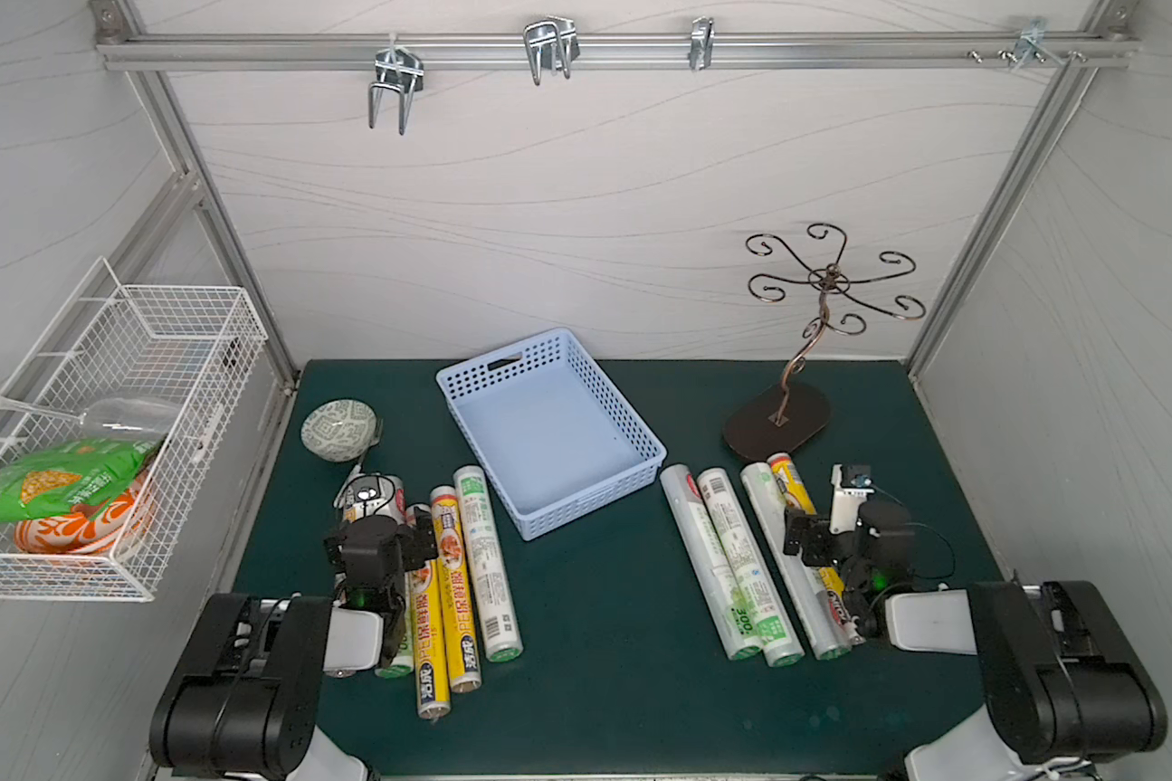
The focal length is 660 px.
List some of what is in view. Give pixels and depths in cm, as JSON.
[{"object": "bronze jewelry tree stand", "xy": [782, 416], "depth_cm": 113.4}, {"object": "orange snack bag", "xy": [89, 529], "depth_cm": 63.5}, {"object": "green snack bag", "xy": [73, 476], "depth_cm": 55.4}]
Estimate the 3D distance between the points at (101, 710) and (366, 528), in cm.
38.4
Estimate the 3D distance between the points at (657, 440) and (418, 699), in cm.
49.7
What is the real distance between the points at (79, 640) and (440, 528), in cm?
43.4
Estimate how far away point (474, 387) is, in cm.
116.5
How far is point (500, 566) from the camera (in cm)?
94.0
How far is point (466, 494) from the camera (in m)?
1.00
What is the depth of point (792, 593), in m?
0.92
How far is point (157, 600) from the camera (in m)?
0.60
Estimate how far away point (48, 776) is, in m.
0.69
